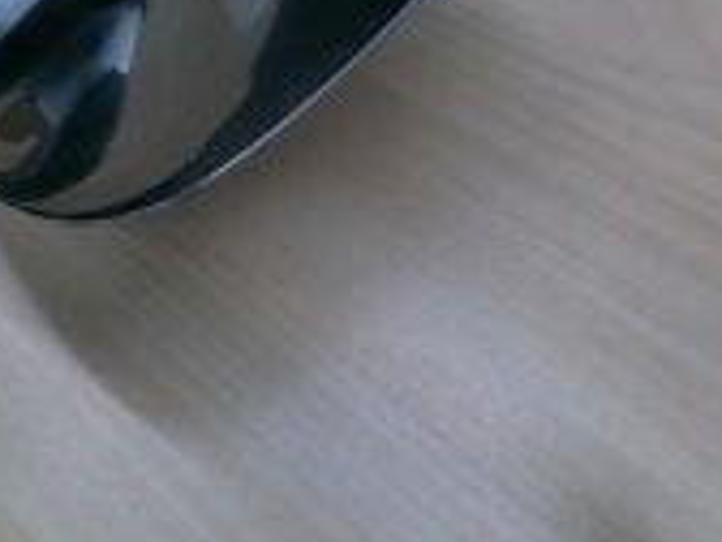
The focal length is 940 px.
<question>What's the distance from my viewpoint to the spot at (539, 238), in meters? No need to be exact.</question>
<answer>~0.15 m</answer>
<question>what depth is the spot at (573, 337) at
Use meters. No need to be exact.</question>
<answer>~0.14 m</answer>
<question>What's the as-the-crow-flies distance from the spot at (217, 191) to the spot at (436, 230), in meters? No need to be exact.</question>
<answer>~0.04 m</answer>
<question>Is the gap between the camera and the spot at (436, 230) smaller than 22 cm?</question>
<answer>Yes</answer>
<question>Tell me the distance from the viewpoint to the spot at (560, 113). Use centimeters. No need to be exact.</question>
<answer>~16 cm</answer>
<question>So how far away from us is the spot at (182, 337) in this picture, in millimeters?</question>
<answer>~141 mm</answer>
